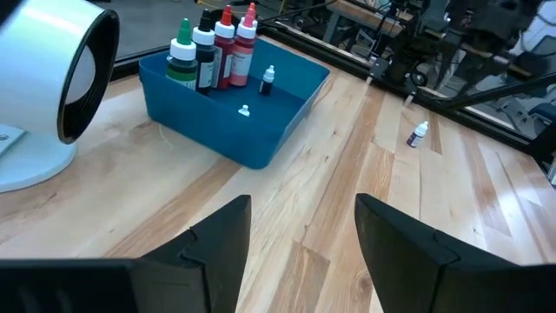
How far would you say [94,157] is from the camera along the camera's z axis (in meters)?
0.28

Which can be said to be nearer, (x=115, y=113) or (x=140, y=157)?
(x=140, y=157)

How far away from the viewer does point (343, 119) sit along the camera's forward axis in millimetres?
509

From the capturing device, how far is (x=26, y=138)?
0.26m

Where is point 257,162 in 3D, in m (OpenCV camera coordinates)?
(-0.026, 0.003, 0.327)

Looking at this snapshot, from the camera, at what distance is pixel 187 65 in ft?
1.04

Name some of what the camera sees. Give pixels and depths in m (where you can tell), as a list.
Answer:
- white cap [245, 110]
- smaller dark bottle [268, 80]: 0.472 m

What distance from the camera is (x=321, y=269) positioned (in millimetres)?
261

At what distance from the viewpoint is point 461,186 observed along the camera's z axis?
1.483ft

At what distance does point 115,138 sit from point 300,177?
0.21 metres

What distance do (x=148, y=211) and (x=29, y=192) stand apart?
9.6 cm

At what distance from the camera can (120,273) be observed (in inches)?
1.37

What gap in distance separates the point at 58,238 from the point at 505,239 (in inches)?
19.83

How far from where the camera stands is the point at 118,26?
231 millimetres

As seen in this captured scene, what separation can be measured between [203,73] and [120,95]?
4.45 inches

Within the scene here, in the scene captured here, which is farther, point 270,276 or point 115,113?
point 115,113

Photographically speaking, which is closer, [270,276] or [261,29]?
[270,276]

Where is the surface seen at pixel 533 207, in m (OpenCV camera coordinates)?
(0.429, 0.081, 0.470)
